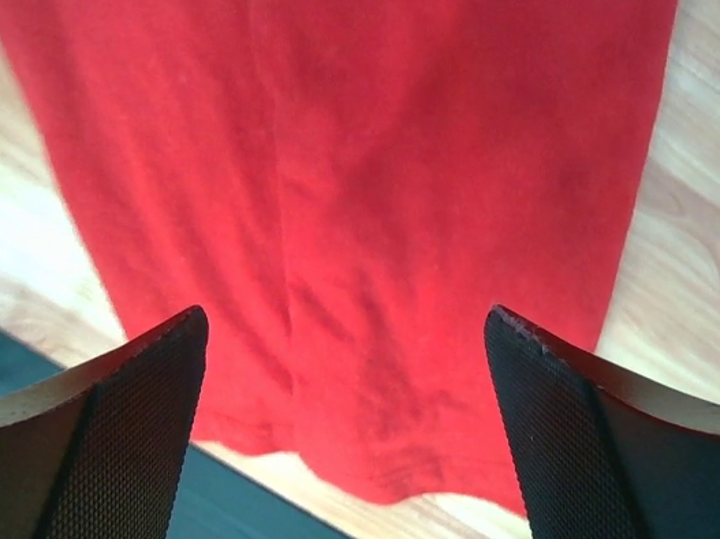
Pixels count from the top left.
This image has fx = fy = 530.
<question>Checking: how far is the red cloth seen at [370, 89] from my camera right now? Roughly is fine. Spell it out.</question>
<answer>seventeen centimetres</answer>
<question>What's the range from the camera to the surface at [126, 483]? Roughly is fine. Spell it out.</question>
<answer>ten centimetres</answer>
